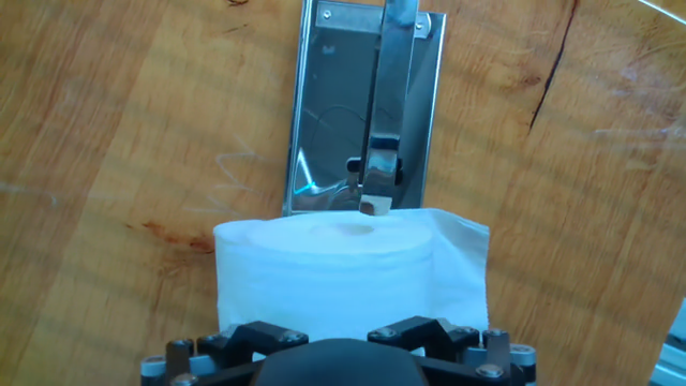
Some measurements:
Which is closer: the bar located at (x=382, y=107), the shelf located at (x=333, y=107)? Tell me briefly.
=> the bar
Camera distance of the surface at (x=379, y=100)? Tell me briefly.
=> Approximately 10.7 inches.
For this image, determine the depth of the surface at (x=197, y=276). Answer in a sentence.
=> I'd say 13.5 inches.
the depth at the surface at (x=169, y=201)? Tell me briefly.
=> 13.3 inches from the camera.
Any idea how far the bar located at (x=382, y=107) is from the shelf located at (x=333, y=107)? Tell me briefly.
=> Around 2.9 inches, point to point.
